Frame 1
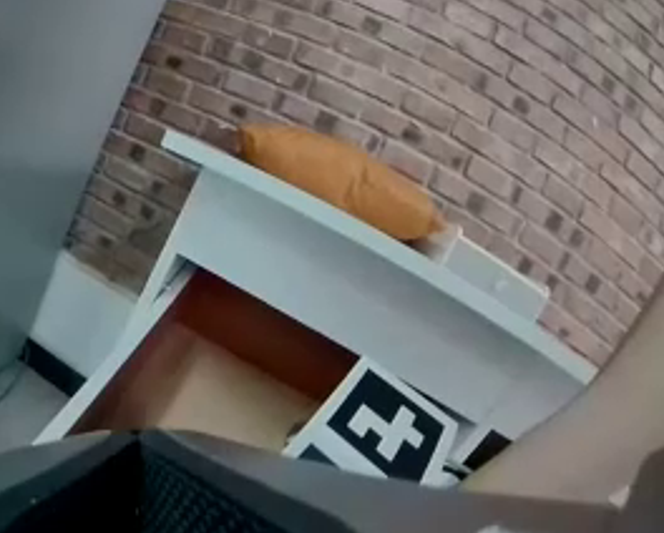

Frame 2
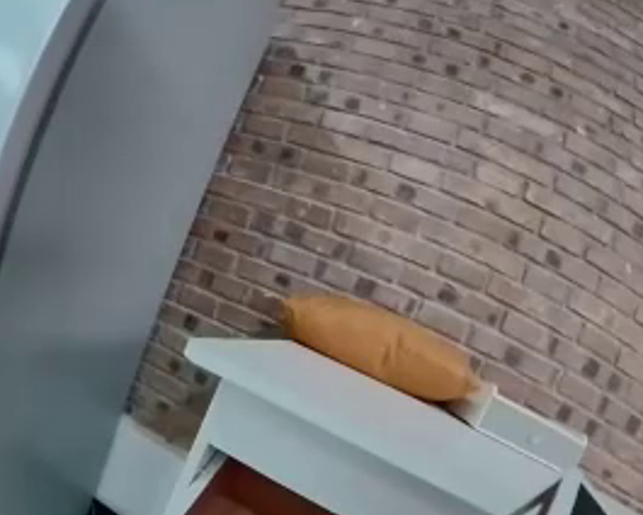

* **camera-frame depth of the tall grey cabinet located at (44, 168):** 38.1 cm
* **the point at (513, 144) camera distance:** 89.7 cm
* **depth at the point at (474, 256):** 85.1 cm
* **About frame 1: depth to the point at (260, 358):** 44.0 cm
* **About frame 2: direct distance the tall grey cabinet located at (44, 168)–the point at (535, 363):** 97.3 cm
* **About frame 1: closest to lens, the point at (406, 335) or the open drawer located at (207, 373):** the point at (406, 335)
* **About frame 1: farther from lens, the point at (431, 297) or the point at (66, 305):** the point at (66, 305)
